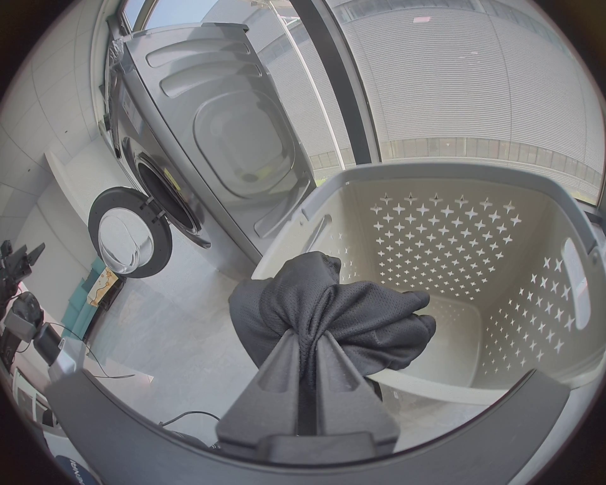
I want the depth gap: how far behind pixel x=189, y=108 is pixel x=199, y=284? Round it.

61 cm

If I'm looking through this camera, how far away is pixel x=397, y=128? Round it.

50 cm

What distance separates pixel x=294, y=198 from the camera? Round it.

50 cm

